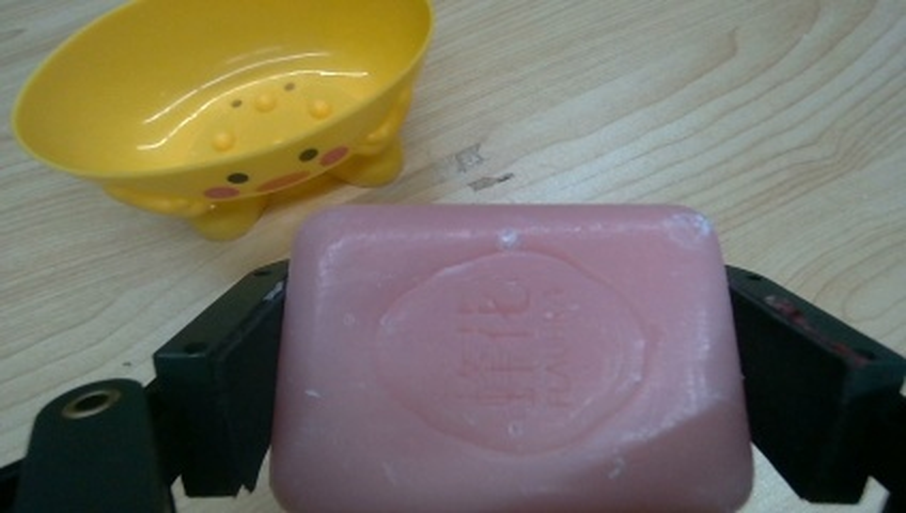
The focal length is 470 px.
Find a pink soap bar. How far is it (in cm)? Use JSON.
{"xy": [511, 379], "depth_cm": 7.0}
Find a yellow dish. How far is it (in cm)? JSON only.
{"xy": [206, 101], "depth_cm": 17.1}
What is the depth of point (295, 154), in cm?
13.5
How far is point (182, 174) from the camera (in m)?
0.127
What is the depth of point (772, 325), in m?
0.071
